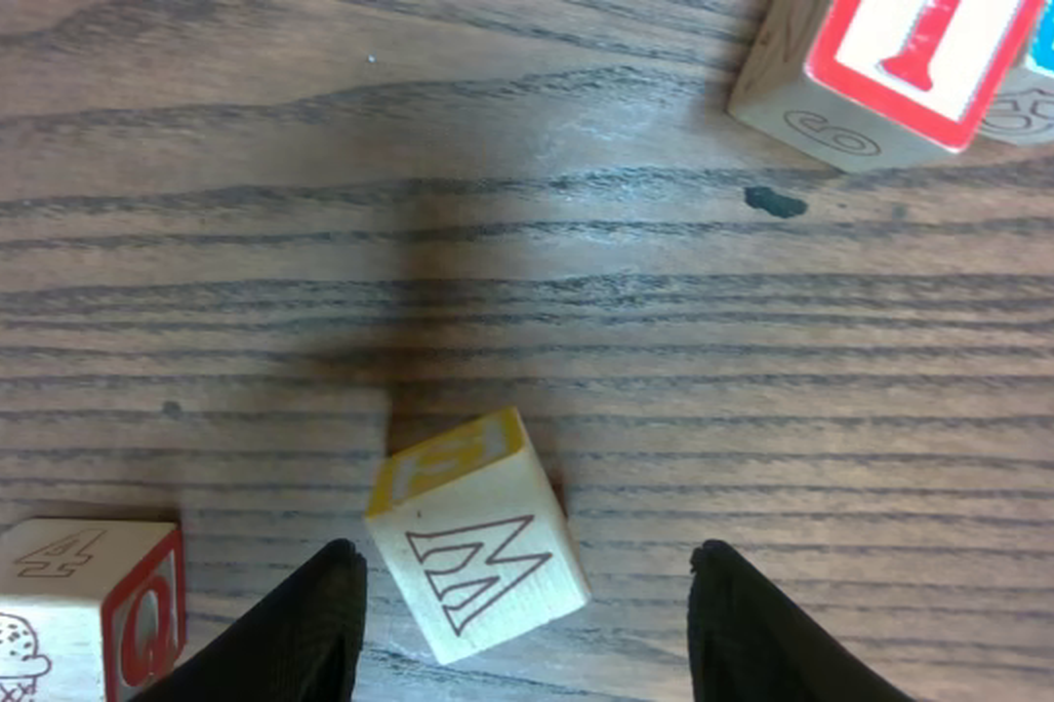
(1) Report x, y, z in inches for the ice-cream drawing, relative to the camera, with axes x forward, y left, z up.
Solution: (4.0, 3.3, -2.0)
